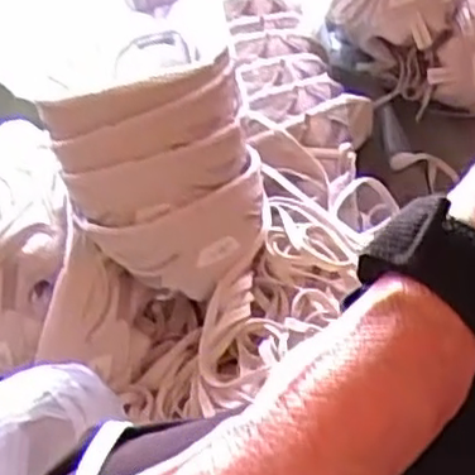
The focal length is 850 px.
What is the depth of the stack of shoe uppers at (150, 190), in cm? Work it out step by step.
Opposite edges: (136, 80), (201, 300)
Actual size ≈ 17.0 cm
Size in pixels = √((201 - 136)² + (300 - 80)²) = 229 px
Distance = focal length · actual size / size in pixels = 850 · 17.0 / 229 = 63.1 cm
